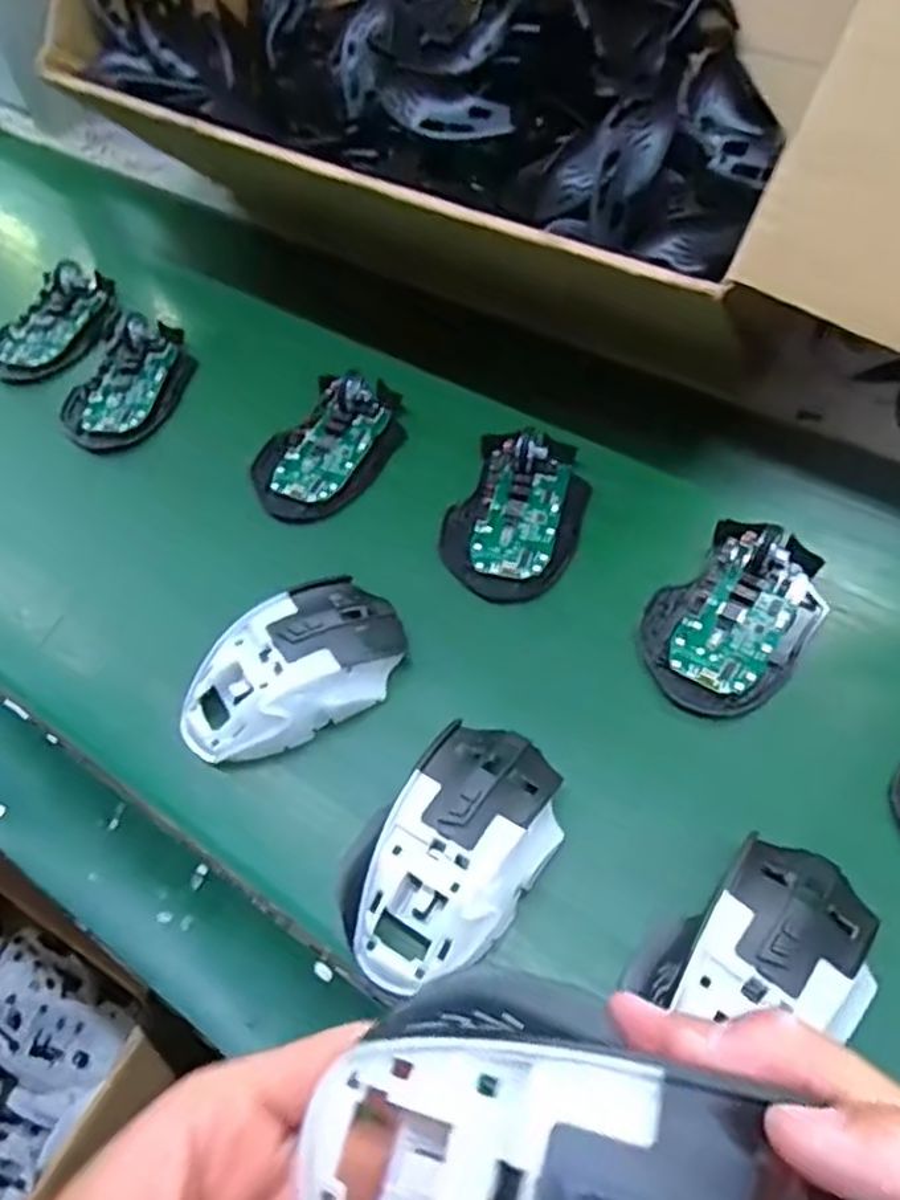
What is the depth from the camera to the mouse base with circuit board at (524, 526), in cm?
45.9
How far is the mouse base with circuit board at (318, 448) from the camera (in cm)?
50.4
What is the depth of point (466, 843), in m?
0.326
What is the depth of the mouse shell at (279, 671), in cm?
39.9
